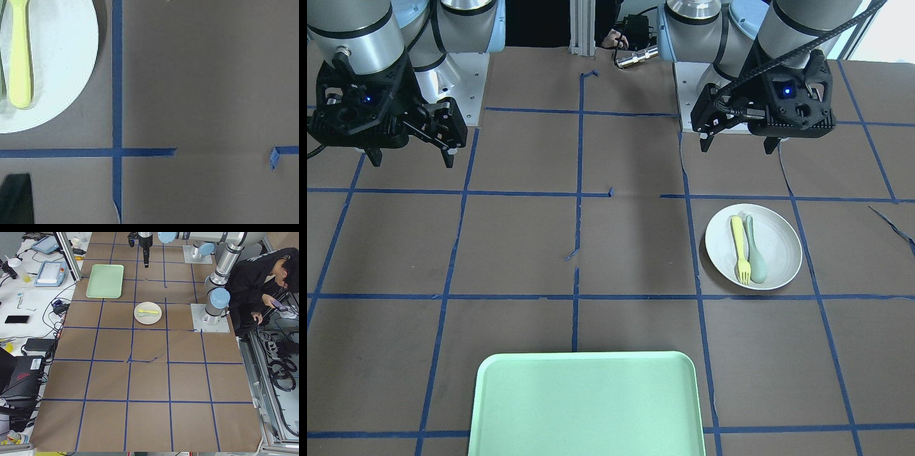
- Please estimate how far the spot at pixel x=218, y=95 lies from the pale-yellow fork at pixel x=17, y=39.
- Around 21.1 cm, point to point.
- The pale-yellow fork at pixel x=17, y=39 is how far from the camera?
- 45.3 cm.
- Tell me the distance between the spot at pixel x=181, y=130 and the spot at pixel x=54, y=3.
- It comes to 18.6 cm.
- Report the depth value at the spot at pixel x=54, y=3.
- About 45.4 cm from the camera.
